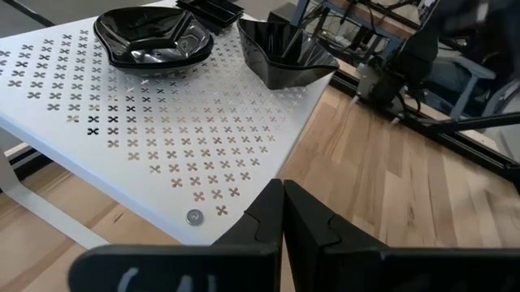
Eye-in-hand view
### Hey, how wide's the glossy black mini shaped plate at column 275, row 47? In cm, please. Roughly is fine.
approximately 10 cm

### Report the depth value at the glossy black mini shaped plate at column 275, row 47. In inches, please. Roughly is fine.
approximately 12 in

